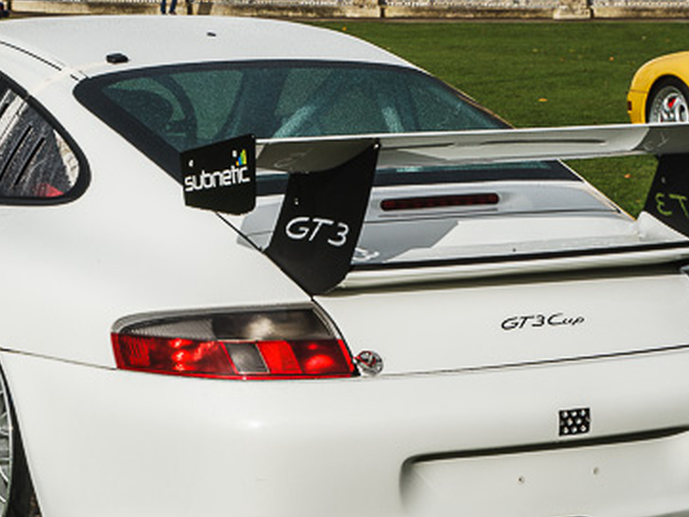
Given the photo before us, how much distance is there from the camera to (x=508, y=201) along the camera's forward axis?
4.30m

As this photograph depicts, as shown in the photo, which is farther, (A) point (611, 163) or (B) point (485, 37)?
(B) point (485, 37)

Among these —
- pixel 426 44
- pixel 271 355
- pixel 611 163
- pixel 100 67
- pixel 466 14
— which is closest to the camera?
pixel 271 355

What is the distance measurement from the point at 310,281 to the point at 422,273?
0.84 feet

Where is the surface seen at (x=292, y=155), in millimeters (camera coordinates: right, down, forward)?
(-111, -222, 3544)

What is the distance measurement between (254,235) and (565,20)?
37475 mm

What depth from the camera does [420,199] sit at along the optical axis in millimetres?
4179

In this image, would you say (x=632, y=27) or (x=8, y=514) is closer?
(x=8, y=514)

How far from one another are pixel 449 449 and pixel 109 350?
79 cm

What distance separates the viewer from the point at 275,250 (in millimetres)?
3748

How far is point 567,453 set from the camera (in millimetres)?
3832

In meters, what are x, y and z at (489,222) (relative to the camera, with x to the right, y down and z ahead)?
(0.36, -0.09, 4.12)

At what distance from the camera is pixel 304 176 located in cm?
373

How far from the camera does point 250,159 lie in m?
3.54

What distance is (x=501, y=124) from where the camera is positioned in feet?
15.9

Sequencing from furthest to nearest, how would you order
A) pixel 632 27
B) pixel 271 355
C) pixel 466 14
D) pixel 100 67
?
pixel 466 14
pixel 632 27
pixel 100 67
pixel 271 355

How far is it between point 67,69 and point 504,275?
1.43 meters

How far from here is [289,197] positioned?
147 inches

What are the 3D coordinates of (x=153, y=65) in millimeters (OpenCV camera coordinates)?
(-533, -539, 4581)

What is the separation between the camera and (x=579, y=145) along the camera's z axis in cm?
386

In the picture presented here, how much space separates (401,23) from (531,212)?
116 feet

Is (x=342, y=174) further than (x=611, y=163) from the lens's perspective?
No

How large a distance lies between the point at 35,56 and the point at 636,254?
70.5 inches
